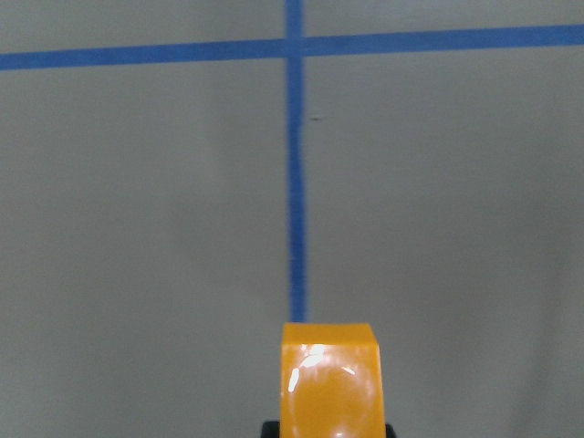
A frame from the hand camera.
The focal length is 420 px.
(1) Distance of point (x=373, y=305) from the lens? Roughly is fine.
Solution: approximately 228 millimetres
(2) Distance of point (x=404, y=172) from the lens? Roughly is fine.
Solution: approximately 222 millimetres
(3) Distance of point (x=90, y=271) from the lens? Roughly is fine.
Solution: approximately 249 millimetres
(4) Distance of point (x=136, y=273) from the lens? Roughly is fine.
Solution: approximately 246 millimetres
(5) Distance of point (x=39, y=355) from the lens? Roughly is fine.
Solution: approximately 258 millimetres
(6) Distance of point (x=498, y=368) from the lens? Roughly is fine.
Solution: approximately 221 millimetres
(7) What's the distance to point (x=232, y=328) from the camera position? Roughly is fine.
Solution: approximately 241 millimetres
